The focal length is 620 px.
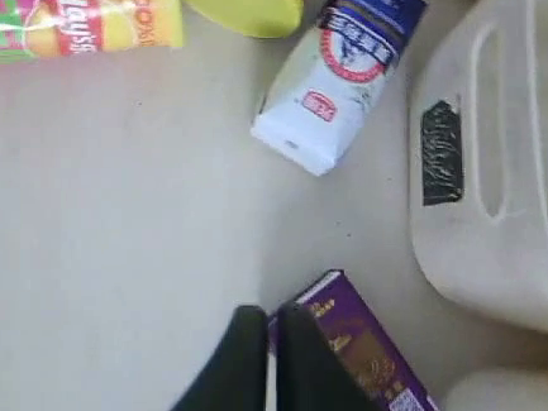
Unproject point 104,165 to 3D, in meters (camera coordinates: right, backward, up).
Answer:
(-0.088, -0.327, 0.021)

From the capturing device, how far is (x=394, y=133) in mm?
360

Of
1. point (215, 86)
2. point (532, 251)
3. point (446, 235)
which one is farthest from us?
point (215, 86)

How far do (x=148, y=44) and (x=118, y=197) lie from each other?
0.263 feet

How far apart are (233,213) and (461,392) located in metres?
0.15

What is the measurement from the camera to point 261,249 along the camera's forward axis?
33.7 cm

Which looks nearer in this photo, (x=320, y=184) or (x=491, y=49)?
(x=491, y=49)

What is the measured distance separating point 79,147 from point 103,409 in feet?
0.43

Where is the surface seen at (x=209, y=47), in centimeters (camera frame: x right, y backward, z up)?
(-3.6, -34.6, 8.8)

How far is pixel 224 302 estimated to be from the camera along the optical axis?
0.33 metres

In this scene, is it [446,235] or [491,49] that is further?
[446,235]

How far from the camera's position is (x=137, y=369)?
0.32 metres

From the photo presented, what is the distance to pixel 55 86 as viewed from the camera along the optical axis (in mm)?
326

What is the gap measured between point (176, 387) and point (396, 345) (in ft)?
0.40

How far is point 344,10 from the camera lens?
1.021 feet

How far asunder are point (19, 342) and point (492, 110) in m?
0.24

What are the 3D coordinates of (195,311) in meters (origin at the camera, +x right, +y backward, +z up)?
(-0.041, -0.327, -0.055)

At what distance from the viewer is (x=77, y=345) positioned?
0.31 metres

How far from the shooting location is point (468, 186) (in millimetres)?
267

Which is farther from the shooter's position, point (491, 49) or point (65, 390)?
point (65, 390)

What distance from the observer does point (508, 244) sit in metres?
0.24

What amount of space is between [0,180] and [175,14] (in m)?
0.12

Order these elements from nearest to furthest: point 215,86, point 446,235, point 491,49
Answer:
point 491,49 < point 446,235 < point 215,86
